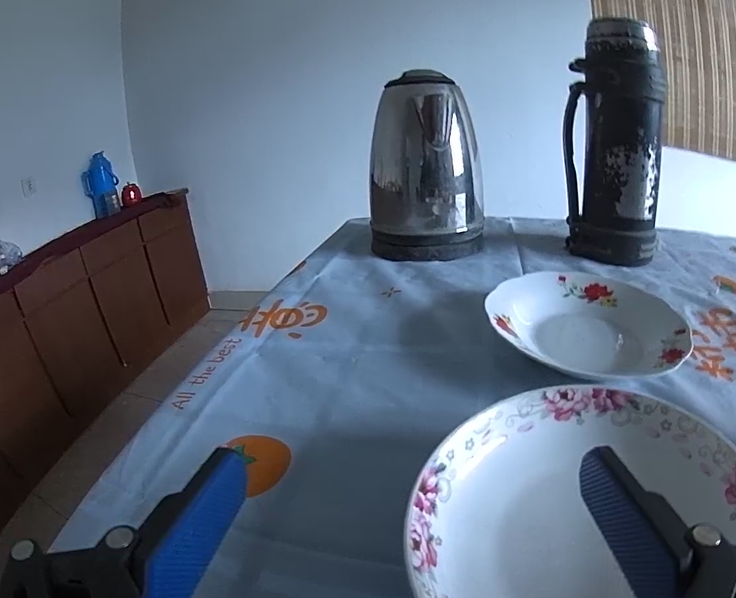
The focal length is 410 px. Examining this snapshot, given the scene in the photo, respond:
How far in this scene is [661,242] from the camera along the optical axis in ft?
1.758

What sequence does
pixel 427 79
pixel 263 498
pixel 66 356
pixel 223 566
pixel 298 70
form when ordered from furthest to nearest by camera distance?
1. pixel 298 70
2. pixel 66 356
3. pixel 427 79
4. pixel 263 498
5. pixel 223 566

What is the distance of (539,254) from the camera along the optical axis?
0.509 m

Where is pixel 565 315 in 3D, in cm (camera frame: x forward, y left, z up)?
(34.5, -18.4, -1.3)

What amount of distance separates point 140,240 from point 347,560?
2.115 m

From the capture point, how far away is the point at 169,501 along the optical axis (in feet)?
0.256

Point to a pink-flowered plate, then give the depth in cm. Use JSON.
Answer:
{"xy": [522, 544], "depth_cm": 14.8}

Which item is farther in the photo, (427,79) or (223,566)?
(427,79)

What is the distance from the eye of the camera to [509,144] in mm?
1598

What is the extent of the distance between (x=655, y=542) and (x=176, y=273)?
2.418 metres

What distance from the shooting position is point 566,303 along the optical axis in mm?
352

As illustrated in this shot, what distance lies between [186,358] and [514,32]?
7.250 feet

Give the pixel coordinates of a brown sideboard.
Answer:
[60,314]

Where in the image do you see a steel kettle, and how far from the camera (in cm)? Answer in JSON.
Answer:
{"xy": [426, 181], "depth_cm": 49.0}

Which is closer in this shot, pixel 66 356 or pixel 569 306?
pixel 569 306

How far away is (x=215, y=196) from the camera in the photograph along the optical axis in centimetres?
215.3

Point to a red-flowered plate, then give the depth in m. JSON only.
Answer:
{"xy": [588, 326], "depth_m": 0.325}

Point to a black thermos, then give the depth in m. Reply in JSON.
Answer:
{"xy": [613, 148], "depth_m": 0.406}

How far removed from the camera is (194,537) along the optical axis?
0.245 ft

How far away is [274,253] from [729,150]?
2453mm

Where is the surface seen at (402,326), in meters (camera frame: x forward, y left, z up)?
(0.364, -0.031, -0.024)

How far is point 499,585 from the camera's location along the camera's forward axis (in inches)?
5.10
